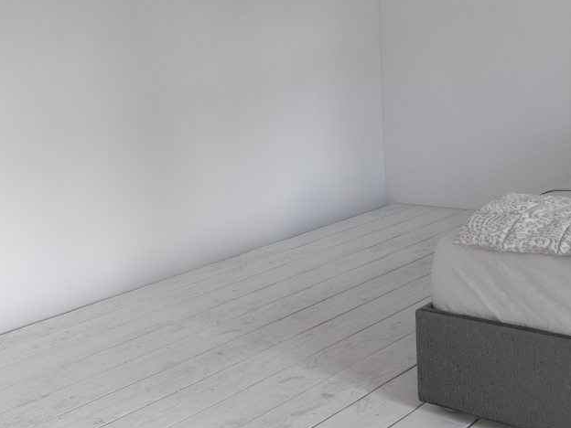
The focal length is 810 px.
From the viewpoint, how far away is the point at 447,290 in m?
2.27

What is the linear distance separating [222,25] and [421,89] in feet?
4.93

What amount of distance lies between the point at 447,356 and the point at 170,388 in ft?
3.02

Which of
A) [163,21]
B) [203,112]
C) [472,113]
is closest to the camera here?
[163,21]

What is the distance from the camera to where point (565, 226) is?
6.85 ft

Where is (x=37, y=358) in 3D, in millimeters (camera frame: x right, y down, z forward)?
(-929, 542, 2982)

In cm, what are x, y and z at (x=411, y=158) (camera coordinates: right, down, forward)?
(80, -35, 525)

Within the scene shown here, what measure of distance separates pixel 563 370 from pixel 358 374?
0.76 m

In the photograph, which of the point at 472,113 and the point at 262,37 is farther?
the point at 472,113

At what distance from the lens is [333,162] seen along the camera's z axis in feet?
16.3

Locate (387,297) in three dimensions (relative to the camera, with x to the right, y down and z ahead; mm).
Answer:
(428, 354, 3456)

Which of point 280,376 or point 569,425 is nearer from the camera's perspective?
point 569,425

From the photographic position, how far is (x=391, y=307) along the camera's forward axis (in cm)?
332

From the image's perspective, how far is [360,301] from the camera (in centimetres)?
343

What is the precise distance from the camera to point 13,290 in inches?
133

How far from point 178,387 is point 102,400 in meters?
0.25

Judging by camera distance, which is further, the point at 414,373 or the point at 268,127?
the point at 268,127

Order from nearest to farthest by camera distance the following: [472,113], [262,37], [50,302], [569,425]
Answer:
[569,425] < [50,302] < [262,37] < [472,113]

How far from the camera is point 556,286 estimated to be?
80.5 inches

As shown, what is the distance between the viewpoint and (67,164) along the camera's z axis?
139 inches

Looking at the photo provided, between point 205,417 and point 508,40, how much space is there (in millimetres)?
3134

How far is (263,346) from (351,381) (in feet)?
1.52

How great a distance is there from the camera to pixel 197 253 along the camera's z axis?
164 inches
